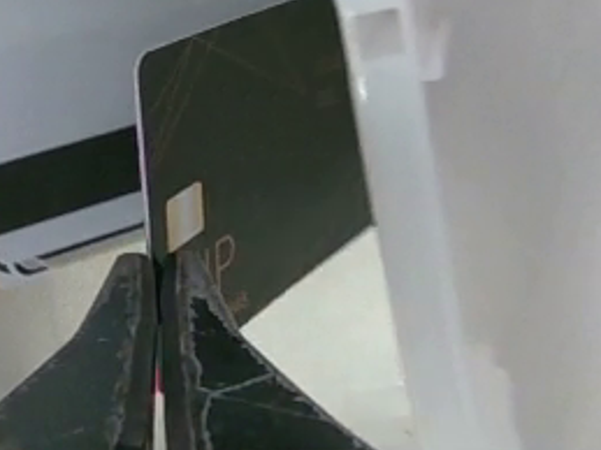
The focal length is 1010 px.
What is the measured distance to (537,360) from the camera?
248 millimetres

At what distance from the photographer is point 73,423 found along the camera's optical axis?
83mm

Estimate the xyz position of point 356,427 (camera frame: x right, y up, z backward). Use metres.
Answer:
(0.013, -0.051, -0.260)

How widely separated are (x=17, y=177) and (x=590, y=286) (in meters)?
0.135

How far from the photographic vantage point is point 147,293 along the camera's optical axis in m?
0.123

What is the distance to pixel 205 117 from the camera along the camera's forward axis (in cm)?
15.5

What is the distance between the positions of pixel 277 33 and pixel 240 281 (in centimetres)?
4.3

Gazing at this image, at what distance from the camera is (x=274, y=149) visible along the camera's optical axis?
0.172m

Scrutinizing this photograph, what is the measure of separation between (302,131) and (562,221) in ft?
0.276

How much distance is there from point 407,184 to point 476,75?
0.231 feet

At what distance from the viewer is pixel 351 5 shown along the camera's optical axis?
0.506 feet

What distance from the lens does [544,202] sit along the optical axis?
0.774 feet

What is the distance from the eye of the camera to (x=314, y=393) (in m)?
0.259

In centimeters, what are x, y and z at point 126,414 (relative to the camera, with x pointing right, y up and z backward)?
(-1.5, -1.6, -8.7)

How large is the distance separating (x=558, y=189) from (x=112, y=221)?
0.107m

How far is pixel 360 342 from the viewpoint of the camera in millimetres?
253

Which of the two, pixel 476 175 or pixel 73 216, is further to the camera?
pixel 476 175

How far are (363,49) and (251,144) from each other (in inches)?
0.96

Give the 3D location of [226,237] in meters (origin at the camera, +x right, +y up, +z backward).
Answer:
(-0.013, -0.002, -0.166)

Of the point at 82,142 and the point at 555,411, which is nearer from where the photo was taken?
the point at 82,142
